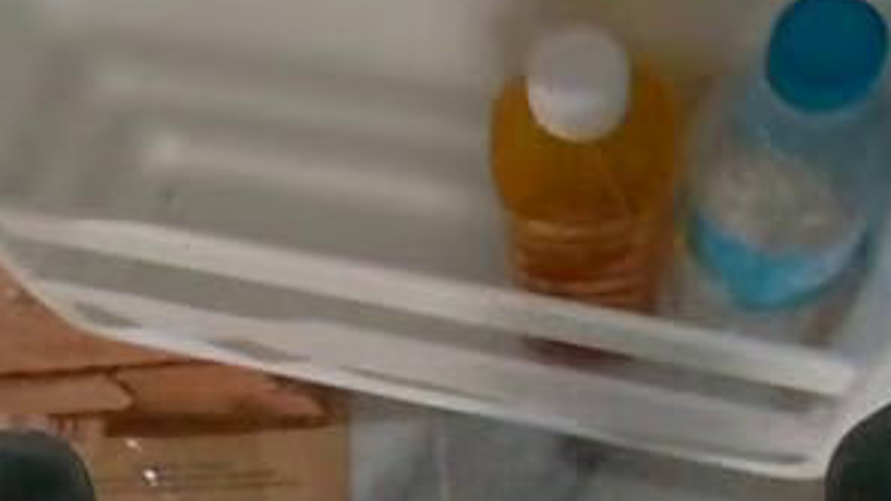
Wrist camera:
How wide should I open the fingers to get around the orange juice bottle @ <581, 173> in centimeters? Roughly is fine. 6
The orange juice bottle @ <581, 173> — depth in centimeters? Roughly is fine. 41
